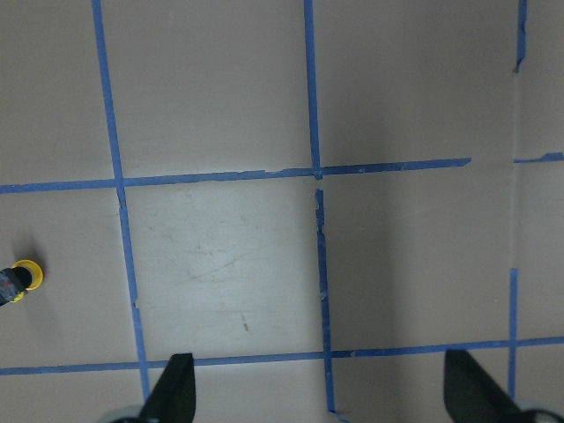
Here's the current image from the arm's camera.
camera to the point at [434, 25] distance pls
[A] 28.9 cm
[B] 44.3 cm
[B]
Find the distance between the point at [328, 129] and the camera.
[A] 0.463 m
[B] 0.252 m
[A]
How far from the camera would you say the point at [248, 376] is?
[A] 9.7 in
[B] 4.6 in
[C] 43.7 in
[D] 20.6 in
[D]
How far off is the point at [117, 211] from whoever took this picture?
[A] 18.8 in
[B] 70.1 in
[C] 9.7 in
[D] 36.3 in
[A]
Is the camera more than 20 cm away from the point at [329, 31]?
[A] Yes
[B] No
[A]
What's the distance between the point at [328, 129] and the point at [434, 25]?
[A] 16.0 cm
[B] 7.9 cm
[A]
